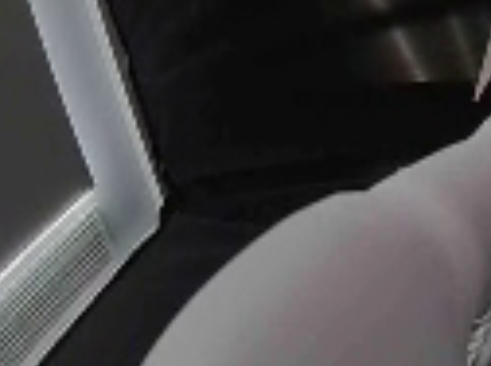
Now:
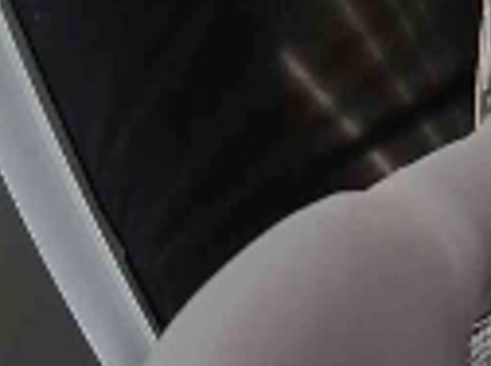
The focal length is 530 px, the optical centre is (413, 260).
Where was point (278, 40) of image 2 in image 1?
out of view
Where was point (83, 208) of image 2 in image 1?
[93, 10]
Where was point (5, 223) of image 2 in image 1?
[12, 9]
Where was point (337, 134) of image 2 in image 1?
[362, 2]
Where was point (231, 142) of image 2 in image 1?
out of view
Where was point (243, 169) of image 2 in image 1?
[262, 9]
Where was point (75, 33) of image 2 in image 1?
out of view
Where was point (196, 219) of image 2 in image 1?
[206, 48]
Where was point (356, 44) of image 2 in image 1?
out of view
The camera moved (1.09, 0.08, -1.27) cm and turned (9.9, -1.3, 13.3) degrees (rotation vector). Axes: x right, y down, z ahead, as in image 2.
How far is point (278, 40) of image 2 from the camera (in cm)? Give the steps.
Match in image 1: out of view, so can't triangulate
Estimated depth ≈ 136.7 cm
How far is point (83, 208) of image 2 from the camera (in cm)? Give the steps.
Match in image 1: (93, 10)
Lens distortion: too large to triangulate
Estimated depth ≈ 156.3 cm
